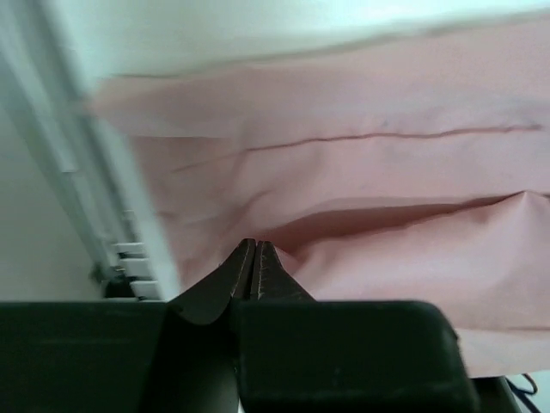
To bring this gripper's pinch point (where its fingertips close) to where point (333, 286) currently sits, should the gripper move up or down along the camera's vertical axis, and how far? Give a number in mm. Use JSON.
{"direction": "down", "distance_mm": 25}

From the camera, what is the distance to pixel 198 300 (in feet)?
0.267

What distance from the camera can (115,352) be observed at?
0.031 meters

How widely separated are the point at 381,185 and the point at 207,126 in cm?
8.9

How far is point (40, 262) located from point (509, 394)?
0.368 meters

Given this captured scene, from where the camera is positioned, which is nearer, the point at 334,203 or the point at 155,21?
the point at 155,21

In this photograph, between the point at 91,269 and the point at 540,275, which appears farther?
the point at 91,269

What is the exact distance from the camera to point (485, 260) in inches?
7.34

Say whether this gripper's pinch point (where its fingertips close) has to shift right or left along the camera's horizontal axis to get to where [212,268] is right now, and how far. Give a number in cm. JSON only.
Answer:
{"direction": "left", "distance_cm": 2.9}

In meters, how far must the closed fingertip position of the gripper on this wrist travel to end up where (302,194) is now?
0.040

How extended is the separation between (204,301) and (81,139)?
125mm

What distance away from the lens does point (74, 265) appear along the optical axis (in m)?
0.255

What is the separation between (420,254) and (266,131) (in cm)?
10.6

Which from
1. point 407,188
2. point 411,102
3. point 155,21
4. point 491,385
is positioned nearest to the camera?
point 155,21

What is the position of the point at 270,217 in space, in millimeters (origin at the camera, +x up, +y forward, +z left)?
(-4, 181, -1)

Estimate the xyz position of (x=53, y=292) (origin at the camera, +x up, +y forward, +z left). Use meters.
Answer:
(-0.059, 0.237, 0.152)

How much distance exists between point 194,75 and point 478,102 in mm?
114

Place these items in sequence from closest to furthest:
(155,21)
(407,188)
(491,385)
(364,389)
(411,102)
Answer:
(364,389)
(155,21)
(411,102)
(407,188)
(491,385)

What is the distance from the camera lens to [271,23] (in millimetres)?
115

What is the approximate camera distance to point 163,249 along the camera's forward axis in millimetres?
204

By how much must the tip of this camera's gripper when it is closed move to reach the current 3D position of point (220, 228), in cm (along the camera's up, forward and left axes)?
(0.6, 4.1, 2.2)

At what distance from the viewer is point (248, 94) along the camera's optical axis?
132 mm

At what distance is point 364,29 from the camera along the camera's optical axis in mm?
117

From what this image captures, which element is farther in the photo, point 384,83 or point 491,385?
point 491,385

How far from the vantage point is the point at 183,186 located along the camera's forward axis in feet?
0.556

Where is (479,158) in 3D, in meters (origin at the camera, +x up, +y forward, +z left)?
(0.024, 0.158, -0.100)

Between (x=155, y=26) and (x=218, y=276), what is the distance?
0.285ft
